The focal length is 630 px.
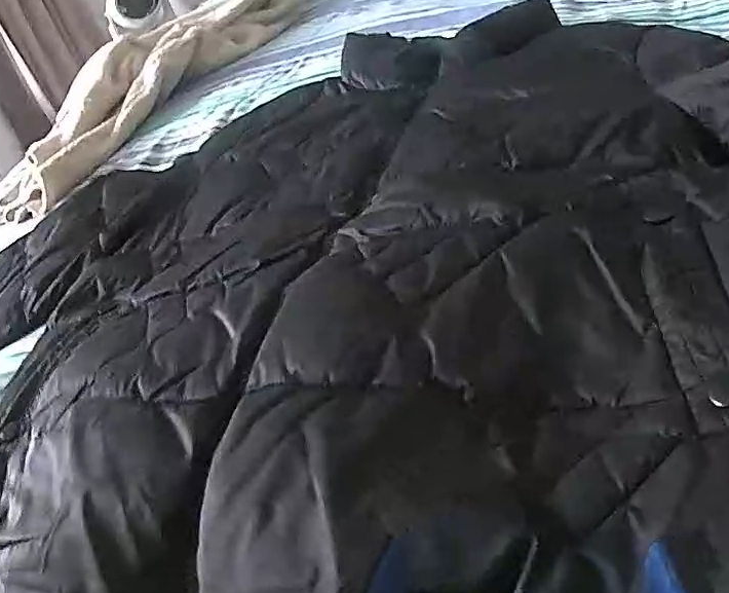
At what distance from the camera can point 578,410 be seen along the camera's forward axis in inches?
8.39

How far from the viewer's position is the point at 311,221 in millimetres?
405

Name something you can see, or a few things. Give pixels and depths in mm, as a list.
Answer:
- cream garment (175,61): 921 mm
- black quilted jacket (534,287): 262 mm

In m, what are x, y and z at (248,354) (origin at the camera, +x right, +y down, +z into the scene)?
(-0.055, 0.026, 0.295)

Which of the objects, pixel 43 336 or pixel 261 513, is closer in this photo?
pixel 261 513

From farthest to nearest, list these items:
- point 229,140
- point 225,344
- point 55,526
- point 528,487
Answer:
point 229,140
point 225,344
point 55,526
point 528,487

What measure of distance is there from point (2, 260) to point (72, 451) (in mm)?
444

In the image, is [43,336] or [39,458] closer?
[39,458]

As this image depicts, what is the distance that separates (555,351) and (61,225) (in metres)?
0.53

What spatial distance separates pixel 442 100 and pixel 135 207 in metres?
0.28

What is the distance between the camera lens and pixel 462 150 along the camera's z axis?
1.346ft

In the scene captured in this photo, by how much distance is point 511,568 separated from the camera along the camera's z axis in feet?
0.56

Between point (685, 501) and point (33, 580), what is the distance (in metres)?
0.27

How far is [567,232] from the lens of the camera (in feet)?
0.92

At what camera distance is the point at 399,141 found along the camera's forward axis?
471mm

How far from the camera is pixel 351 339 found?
0.27m

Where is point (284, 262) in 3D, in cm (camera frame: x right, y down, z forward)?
(-4.6, -2.0, 36.0)

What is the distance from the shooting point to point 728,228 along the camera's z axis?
24.8 centimetres
